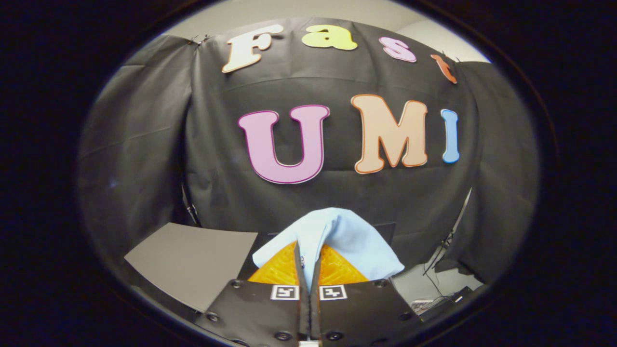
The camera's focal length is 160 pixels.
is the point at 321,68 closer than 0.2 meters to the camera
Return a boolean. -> false
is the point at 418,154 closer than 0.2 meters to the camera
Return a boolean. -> false
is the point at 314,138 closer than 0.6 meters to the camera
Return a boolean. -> true
